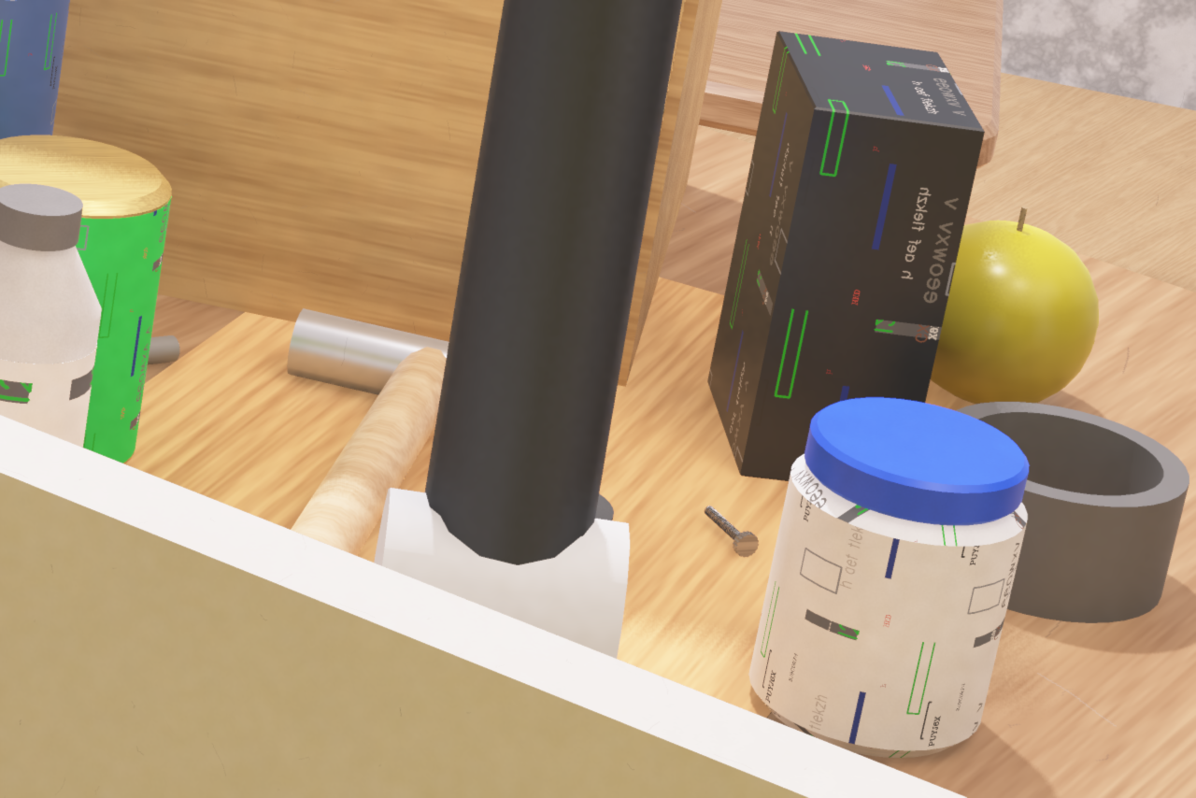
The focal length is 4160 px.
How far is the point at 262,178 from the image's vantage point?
1676 mm

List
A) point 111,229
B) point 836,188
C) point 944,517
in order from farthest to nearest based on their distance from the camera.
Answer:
point 836,188 → point 111,229 → point 944,517

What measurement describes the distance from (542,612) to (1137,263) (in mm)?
2914

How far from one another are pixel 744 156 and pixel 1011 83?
2409 millimetres

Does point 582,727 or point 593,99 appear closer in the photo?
point 582,727

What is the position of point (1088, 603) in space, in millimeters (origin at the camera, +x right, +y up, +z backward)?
(183, -76, -1552)

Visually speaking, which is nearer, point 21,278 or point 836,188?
point 21,278

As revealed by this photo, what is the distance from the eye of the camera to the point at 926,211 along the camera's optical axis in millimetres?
1592

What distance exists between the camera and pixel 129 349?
1501 mm

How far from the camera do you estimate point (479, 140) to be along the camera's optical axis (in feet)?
5.447

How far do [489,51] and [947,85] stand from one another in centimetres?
18.1

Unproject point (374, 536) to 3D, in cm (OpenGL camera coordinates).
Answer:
(-8.1, -5.0, -151.5)

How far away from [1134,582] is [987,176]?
8.297ft

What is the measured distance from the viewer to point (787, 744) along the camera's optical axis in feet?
2.200

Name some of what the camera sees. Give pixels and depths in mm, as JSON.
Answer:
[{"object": "bottle", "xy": [45, 312], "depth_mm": 1415}, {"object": "bolt", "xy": [741, 540], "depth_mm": 1551}]

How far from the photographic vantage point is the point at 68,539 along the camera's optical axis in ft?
2.335

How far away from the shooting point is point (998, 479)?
139.3 cm

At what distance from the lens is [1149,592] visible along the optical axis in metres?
1.569
